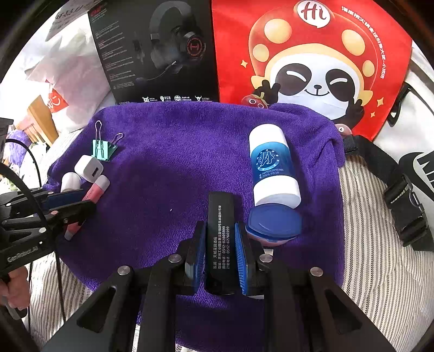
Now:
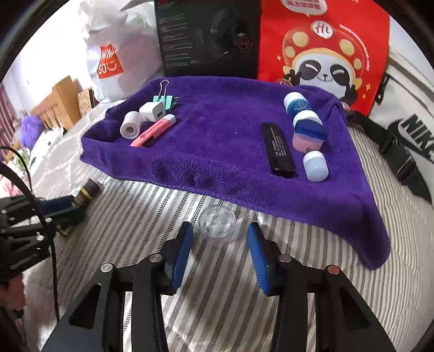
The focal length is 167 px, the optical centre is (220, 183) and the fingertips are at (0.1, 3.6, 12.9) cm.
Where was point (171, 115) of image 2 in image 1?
[104, 177]
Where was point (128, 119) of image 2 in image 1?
[65, 183]
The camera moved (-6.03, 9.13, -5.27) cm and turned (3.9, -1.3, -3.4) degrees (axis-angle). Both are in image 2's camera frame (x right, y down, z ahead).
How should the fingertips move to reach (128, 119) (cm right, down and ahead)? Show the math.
In image 1: (65, 183)
Lens distortion: too large to triangulate
Depth by eye ≈ 18.8 cm
Right of the camera ≈ -12.4 cm
Down from the camera ≈ -8.8 cm
Offset = (right, down, depth) − fingertips = (-12.4, -8.8, 18.8) − (0.1, 3.6, 12.9) = (-12.5, -12.4, 5.9) cm
Is that point where the fingertips would close? no
